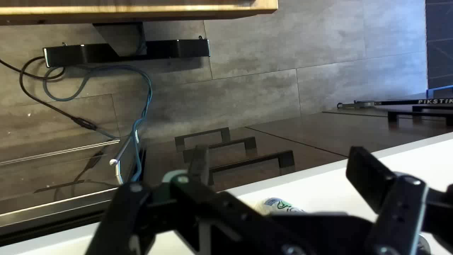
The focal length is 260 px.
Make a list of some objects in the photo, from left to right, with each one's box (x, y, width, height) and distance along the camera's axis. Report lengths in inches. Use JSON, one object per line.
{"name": "black metal stand", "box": [43, 22, 168, 45], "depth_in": 32.1}
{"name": "wooden tabletop", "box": [144, 128, 202, 63], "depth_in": 36.9}
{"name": "black metal stand", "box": [174, 127, 57, 25], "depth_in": 40.3}
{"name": "black metal stand", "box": [183, 137, 74, 26], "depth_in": 30.6}
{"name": "black metal stand", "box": [208, 150, 87, 35], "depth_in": 22.5}
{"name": "wooden tabletop", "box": [249, 113, 204, 43], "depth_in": 33.4}
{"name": "wooden tabletop", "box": [323, 104, 128, 17], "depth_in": 43.1}

